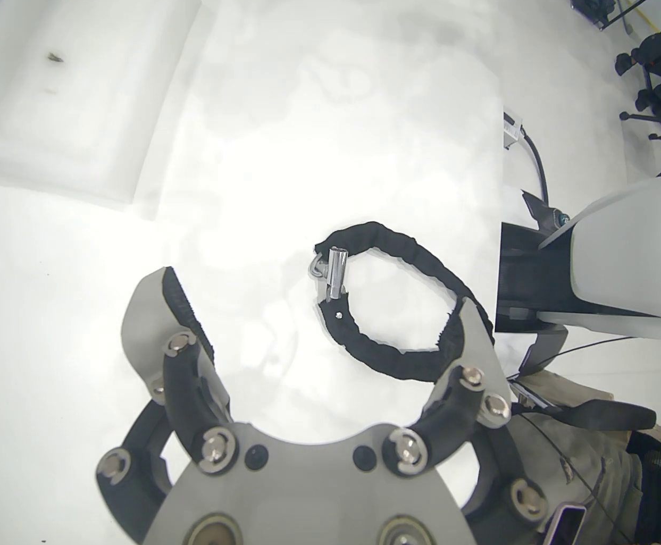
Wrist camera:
### Is the distance from the camera to point (92, 403) smaller than the distance from the camera to point (383, 376)?
(A) No
(B) Yes
B

### Give me the range from the camera to point (502, 22).
(A) 289 cm
(B) 137 cm
B

### distance from camera to point (162, 408)?
(A) 14 cm
(B) 2 cm
(C) 8 cm
(D) 4 cm
C

### Compute the depth of point (448, 55) in camera coordinates.
(A) 23 cm
(B) 15 cm
(C) 10 cm
(D) 36 cm
D

### depth from camera for point (568, 362)
(A) 71 cm
(B) 37 cm
(C) 134 cm
(D) 253 cm
C

### What's the range from the camera to point (401, 392)?
(A) 269 cm
(B) 63 cm
(C) 31 cm
(D) 130 cm
C

### Point (448, 55) from point (401, 392), distance?
(A) 47 cm
(B) 78 cm
A

